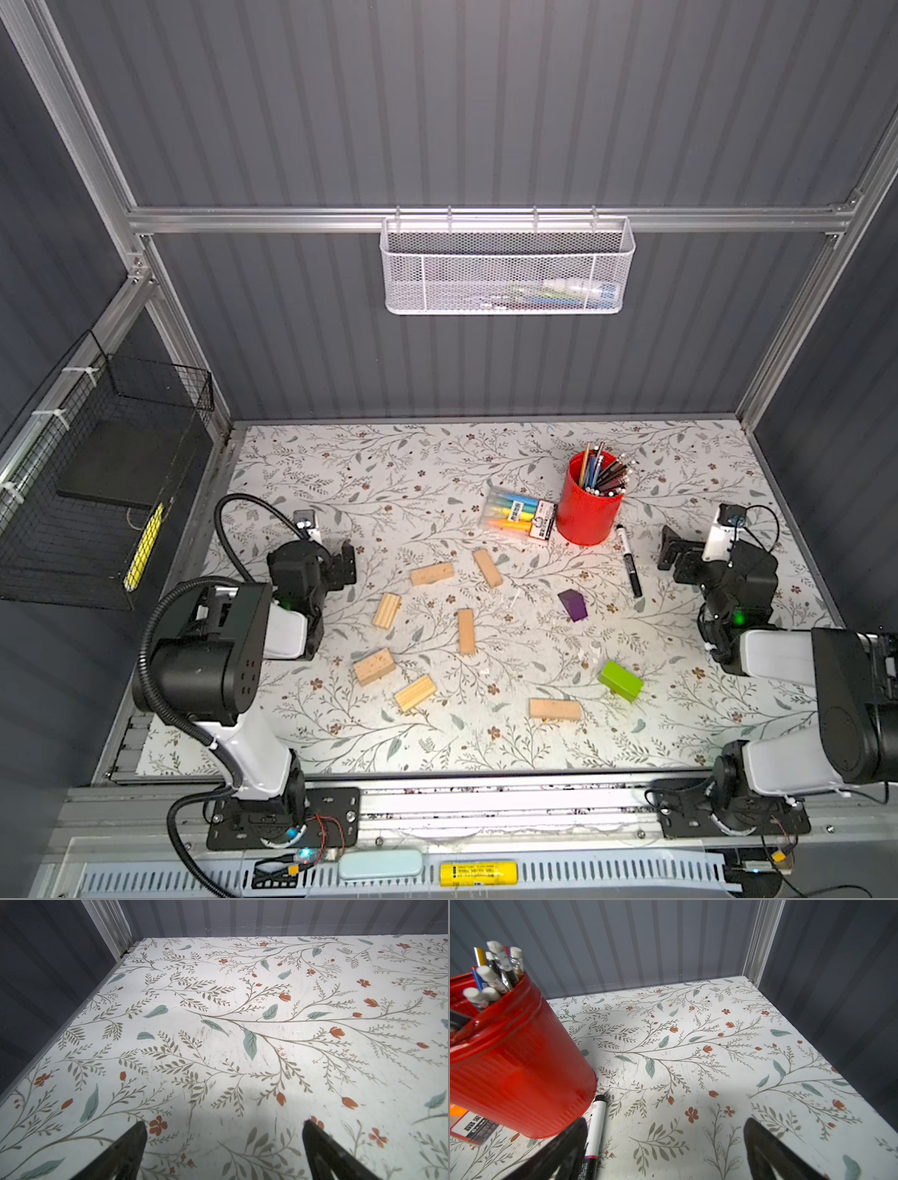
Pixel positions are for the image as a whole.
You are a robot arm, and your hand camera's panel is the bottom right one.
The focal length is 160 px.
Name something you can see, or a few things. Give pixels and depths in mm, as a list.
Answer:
- black marker (596, 1122): 183 mm

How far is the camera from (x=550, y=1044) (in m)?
0.15

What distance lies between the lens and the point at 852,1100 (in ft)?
0.62

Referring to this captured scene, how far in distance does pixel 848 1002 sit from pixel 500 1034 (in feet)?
1.37

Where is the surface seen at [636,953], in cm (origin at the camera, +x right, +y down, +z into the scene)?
(-7.9, -20.2, 40.7)

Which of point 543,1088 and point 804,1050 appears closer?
point 543,1088

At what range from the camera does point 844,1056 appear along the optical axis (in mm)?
249

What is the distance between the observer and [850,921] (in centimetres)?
22.6

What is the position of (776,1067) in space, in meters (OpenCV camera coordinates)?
(0.161, 0.043, 0.228)

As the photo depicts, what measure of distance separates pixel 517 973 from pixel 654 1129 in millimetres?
196

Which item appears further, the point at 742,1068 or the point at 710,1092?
the point at 742,1068

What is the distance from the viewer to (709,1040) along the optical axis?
27.6 cm

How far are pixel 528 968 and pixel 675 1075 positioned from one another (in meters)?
0.47

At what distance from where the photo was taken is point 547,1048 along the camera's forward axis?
14.9cm

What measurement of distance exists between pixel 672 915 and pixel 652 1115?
39.1 centimetres

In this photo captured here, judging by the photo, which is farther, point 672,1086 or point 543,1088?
point 672,1086

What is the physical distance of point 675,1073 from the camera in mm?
237

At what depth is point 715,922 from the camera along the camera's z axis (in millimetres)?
375
